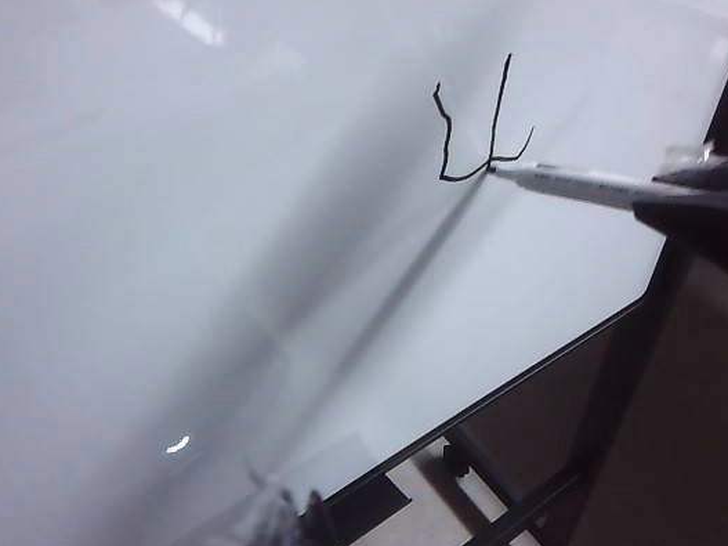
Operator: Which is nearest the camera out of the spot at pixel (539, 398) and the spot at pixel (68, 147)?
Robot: spot at pixel (68, 147)
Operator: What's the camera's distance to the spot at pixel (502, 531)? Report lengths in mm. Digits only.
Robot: 799
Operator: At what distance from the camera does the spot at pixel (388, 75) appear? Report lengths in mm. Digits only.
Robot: 276
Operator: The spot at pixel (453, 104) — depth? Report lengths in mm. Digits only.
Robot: 311
